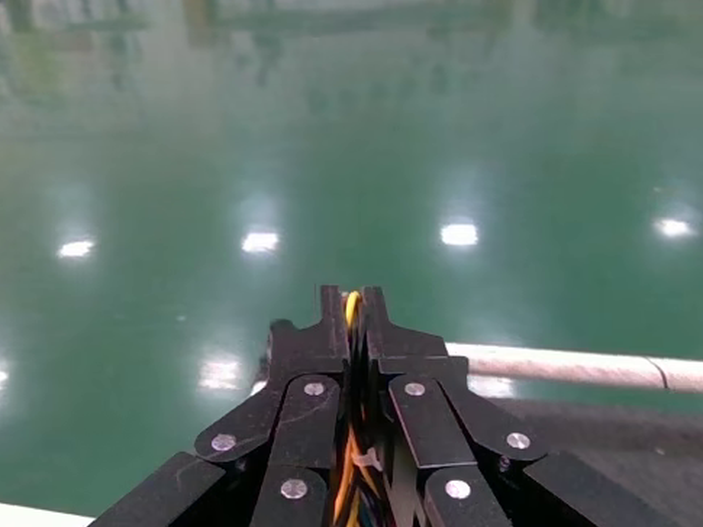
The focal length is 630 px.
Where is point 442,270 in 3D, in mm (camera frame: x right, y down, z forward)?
(305, 25, 2176)

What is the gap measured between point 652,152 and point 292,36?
105.66 inches

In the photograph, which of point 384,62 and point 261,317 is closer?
point 261,317

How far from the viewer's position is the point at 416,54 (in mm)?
4193

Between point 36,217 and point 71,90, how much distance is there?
5.135 feet

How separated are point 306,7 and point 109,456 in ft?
15.036

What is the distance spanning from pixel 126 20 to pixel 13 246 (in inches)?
135.46

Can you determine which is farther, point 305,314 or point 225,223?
point 225,223

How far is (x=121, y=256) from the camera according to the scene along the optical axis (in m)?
2.254

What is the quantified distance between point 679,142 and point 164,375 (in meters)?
2.541

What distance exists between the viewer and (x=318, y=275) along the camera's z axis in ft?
7.037

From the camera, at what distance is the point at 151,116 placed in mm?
3371

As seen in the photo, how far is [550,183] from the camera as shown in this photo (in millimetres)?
2690

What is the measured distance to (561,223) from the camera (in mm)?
2425

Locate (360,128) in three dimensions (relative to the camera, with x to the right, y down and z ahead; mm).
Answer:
(35, -671, 3204)

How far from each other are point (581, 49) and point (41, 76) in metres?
3.482

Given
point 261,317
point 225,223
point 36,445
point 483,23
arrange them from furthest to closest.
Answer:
point 483,23 → point 225,223 → point 261,317 → point 36,445

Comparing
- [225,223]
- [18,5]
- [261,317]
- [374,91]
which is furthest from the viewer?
[18,5]

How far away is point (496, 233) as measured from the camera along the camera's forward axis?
2.363m

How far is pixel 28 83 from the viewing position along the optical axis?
389.5 centimetres

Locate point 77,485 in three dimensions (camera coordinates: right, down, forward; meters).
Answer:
(-0.659, 0.534, 1.442)

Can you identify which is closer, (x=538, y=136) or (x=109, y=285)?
(x=109, y=285)

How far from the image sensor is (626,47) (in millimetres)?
4260
